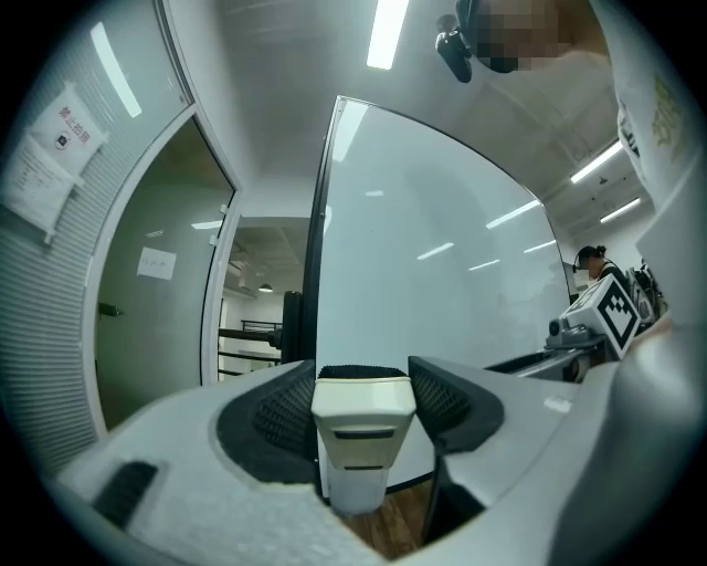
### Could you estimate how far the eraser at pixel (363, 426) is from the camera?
61mm.

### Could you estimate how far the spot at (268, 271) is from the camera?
3926mm.

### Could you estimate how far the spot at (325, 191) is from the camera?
240mm.

